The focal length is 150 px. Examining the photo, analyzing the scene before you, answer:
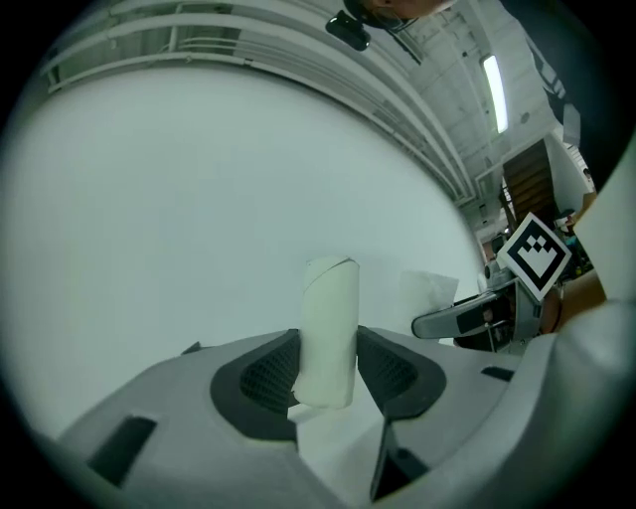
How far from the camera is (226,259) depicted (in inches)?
10.14

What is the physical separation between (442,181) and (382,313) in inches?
119.08

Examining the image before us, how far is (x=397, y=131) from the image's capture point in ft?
4.18

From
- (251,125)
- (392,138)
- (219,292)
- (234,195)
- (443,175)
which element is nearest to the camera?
(219,292)

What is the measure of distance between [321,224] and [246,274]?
0.23 metres

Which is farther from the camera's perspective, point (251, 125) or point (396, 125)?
point (396, 125)

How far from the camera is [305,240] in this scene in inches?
14.30

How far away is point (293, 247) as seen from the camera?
1.115 feet

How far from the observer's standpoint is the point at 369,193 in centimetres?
61.2

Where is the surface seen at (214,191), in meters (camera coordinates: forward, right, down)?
(0.287, -0.245, -0.144)

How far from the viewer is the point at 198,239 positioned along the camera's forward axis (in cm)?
24.1

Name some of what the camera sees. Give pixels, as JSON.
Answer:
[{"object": "empty cardboard tube", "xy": [330, 312]}]

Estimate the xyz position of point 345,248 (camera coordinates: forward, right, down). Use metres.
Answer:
(0.421, 0.068, -0.018)

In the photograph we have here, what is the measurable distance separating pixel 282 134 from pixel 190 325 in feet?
2.15

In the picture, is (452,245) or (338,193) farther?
(452,245)

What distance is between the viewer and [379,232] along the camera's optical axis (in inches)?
21.26

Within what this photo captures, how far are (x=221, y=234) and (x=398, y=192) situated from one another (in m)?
0.93

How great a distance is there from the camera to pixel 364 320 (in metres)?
0.36
